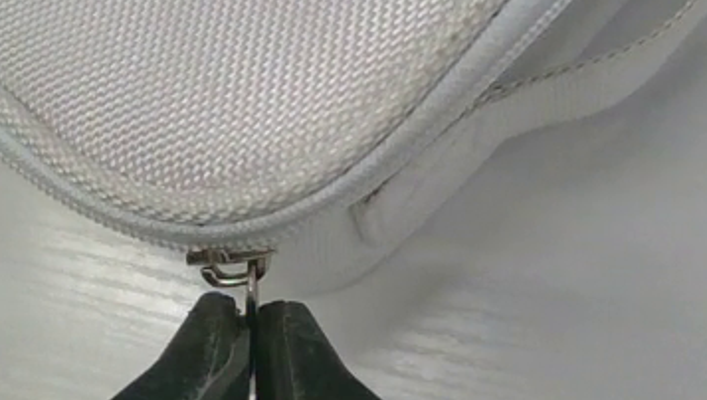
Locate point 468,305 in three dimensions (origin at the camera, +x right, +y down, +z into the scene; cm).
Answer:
(2.7, 2.5, 20.8)

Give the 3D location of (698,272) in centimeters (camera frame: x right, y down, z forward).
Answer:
(7.9, 1.7, 20.5)

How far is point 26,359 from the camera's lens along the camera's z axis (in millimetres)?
216

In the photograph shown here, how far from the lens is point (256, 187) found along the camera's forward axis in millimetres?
128

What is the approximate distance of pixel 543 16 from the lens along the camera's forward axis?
134 mm

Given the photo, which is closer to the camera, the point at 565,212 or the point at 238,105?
the point at 238,105

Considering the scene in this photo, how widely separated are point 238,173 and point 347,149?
0.055 ft

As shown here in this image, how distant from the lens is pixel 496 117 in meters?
0.210

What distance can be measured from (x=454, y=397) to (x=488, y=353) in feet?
0.042

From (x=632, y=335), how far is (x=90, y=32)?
13.8cm

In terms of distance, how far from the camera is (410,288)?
0.210m

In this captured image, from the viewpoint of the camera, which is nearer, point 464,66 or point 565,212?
point 464,66

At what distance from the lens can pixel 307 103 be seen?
5.17 inches

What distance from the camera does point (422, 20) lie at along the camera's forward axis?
0.437 feet

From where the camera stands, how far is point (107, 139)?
0.435 ft

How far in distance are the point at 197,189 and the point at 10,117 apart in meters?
0.035

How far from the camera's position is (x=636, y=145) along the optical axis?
21.5 centimetres

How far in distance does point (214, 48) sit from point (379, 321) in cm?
9.5

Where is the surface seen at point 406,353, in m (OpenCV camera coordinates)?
(0.012, 0.037, 0.206)

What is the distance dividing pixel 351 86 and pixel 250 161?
0.019 meters
